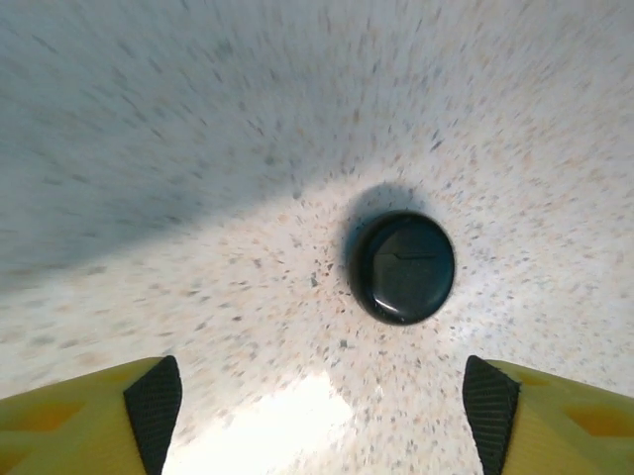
[request] How far away does the surface at 13,170 sit from the point where this was shot (inches)? Reply in plain English.
[reply] 4.8 in or so.
[request] Tell me the distance from the viewpoint to the surface at 150,140. [inches] Reply in plain English.
[reply] Approximately 5.4 in.
[request] is the camera less than 10 in away from the surface at 200,240
[reply] yep
[request] Tell me: the surface at 470,338 or the surface at 36,323, which is nearer the camera? Reply in plain English.
[reply] It looks like the surface at 36,323 is nearer.
[request] Please give distance of the surface at 259,435 from the surface at 150,140. [inches] Reply in plain English.
[reply] Just about 4.9 in.
[request] What is the direct line distance between the surface at 200,240 and the surface at 13,170 (inches)? Reply in plain English.
[reply] approx 2.5 in
[request] How big is the depth gap between the surface at 627,150 and the surface at 259,435 (inches)? Reply in plain English.
[reply] 3.1 in.
